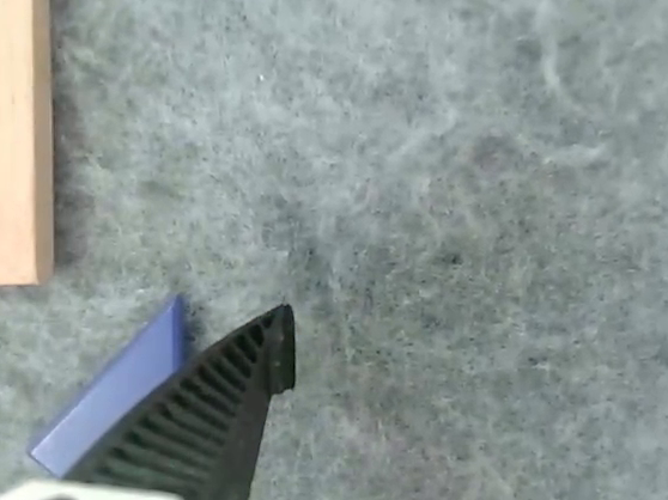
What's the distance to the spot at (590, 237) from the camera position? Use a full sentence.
From the viewpoint of this photo, the spot at (590, 237) is 14 cm away.

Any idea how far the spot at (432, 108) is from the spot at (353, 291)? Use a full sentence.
The real-world distance between the spot at (432, 108) and the spot at (353, 291) is approximately 5 cm.

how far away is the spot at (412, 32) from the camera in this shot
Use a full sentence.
The estimated depth of the spot at (412, 32) from the camera is 14 cm.

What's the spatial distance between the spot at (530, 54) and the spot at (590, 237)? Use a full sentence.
Taking depth into account, the spot at (530, 54) and the spot at (590, 237) are 5 cm apart.

